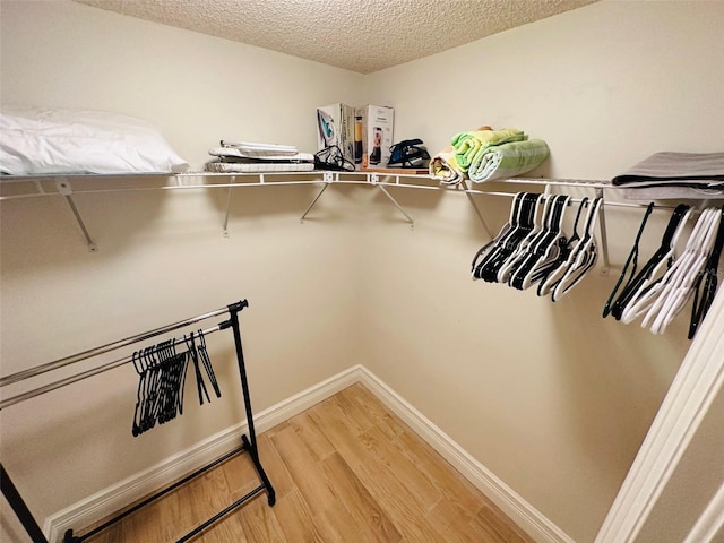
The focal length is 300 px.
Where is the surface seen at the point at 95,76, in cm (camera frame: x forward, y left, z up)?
(109, 98, 72)

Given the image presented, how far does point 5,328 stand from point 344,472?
5.43ft

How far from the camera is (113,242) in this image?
1235 millimetres

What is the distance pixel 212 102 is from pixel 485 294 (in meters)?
1.55

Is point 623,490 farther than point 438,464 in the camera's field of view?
No

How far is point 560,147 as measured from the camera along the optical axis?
110 centimetres

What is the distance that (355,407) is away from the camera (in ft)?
7.07

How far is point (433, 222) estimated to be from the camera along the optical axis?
5.23ft

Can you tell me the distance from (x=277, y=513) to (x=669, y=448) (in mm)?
1641

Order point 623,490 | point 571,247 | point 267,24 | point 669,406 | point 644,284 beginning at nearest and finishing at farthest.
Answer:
point 669,406 → point 623,490 → point 644,284 → point 571,247 → point 267,24

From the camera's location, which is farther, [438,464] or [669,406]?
[438,464]

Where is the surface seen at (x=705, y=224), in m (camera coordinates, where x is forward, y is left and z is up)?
(0.72, -0.84, 0.11)

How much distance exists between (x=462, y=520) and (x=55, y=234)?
219 cm

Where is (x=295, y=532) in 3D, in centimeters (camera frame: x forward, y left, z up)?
(142, 32, -125)

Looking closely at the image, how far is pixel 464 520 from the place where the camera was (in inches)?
58.4

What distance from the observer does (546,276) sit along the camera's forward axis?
2.99 ft

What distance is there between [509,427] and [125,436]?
188 cm

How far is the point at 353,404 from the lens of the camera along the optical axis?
2.18 m

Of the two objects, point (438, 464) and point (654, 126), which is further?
point (438, 464)

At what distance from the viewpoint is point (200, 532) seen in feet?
4.58

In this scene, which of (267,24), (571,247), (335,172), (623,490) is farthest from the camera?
(335,172)

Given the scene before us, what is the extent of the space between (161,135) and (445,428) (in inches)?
80.0

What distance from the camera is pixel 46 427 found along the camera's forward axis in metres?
1.24
